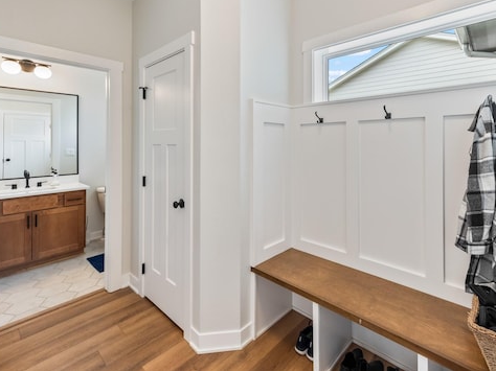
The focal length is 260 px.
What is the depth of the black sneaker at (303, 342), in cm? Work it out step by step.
Edges: (309, 323), (302, 355)
Physical size across the line of sight: about 21.2 cm
Size in the image = sqrt((309 - 302)^2 + (355 - 323)^2) = 33 px
Depth = focal length * physical size / size in the image = 260 * 21.2 / 33 = 167.0 cm
